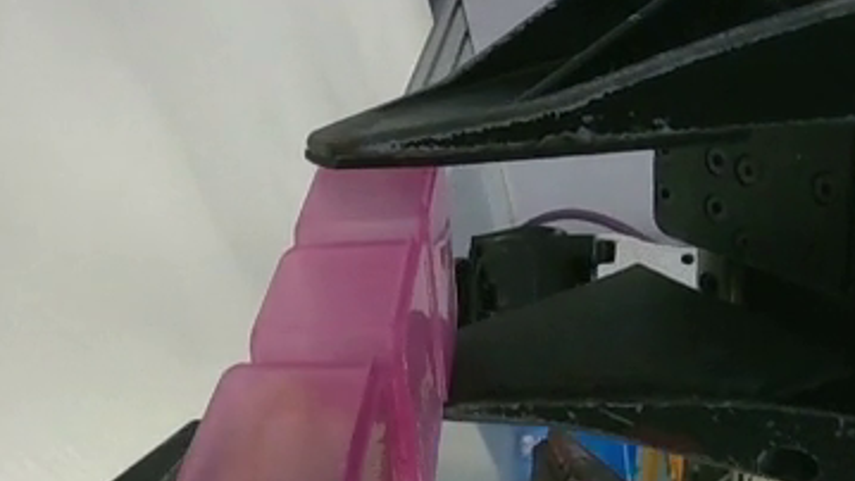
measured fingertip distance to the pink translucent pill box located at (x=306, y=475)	4 centimeters
